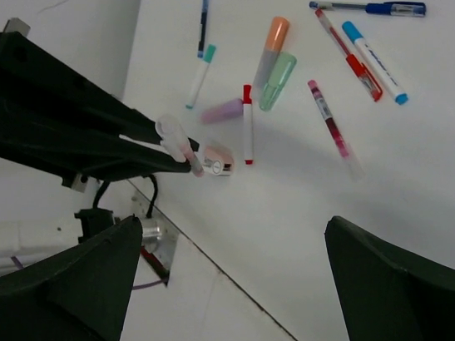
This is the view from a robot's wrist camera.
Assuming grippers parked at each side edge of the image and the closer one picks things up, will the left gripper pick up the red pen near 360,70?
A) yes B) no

B

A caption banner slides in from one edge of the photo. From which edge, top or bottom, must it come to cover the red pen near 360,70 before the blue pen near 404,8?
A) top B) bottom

B

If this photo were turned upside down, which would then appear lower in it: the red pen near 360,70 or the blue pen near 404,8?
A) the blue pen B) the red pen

A

